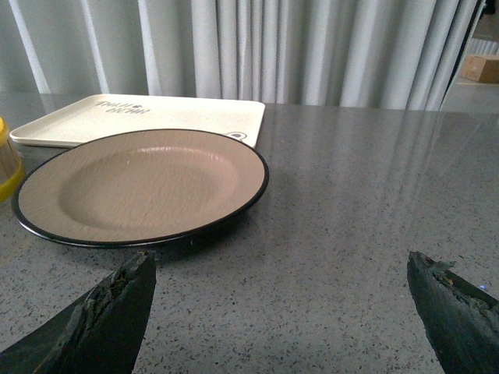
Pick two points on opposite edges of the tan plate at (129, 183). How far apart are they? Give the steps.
True size ≈ 21.2 cm
Edge pixels: (14, 197), (268, 182)
Apparent size = √((268 − 14)² + (197 − 182)²) = 254 px
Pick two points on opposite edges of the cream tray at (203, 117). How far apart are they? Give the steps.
True size ≈ 40.0 cm
Edge pixels: (34, 120), (261, 120)
Apparent size = 261 − 34 = 227 px
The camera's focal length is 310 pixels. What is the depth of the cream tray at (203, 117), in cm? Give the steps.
Distance from the camera = focal length × true size ÷ apparent size = 310 × 40.0 ÷ 227 = 54.6 cm
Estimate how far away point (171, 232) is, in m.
0.22
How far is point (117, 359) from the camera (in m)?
0.08
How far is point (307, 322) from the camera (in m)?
0.21
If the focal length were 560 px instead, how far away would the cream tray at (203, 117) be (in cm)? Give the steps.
Distance from the camera = focal length × true size ÷ apparent size = 560 × 40.0 ÷ 227 = 98.7 cm
